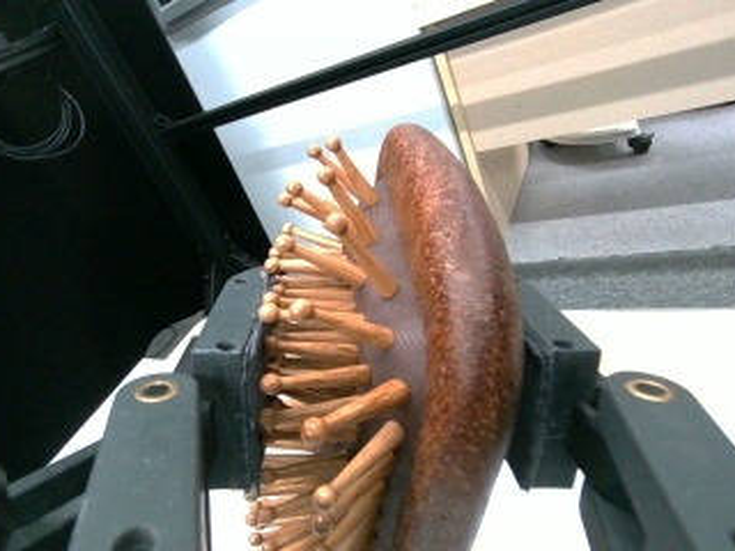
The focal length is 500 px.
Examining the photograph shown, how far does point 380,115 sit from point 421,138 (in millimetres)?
1315

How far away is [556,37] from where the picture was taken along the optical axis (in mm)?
1119

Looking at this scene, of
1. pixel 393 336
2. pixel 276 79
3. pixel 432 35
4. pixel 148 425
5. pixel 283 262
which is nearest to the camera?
pixel 148 425

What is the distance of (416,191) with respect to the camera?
0.283ft

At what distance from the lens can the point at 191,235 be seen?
1450 millimetres

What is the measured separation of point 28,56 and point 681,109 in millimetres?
1499

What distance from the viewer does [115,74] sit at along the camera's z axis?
3.972 ft

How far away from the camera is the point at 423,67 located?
123.2 centimetres

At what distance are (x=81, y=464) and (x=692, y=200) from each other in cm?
160.7

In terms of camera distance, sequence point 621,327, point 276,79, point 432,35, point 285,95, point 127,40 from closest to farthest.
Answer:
point 621,327 < point 432,35 < point 285,95 < point 127,40 < point 276,79

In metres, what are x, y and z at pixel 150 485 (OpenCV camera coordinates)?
(-0.025, 0.024, 0.055)

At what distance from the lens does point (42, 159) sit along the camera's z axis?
47.47 inches

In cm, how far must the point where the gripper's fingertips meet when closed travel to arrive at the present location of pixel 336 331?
2.0

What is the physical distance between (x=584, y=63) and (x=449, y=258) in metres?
1.248

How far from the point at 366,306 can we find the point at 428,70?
125.5 cm

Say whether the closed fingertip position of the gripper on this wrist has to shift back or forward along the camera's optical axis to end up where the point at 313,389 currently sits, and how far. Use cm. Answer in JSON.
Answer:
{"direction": "back", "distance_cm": 2.3}

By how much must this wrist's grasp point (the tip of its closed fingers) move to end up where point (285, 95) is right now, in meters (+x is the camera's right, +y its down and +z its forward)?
(-0.177, -0.396, 0.954)

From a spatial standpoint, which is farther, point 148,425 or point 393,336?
point 393,336

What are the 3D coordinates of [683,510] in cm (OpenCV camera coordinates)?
(3.4, 2.5, 5.6)

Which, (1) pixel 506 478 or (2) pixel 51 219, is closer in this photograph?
(1) pixel 506 478

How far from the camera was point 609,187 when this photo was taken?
61.77 inches

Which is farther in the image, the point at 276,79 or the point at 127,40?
the point at 276,79

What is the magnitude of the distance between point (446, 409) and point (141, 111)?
1419 millimetres

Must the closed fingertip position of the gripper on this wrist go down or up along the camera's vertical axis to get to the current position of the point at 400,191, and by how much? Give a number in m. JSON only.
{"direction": "up", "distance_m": 0.022}

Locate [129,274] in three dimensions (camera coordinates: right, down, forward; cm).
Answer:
(-68.8, -0.3, 139.3)

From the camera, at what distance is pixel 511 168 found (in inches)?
65.14

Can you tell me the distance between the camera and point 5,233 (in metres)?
1.134
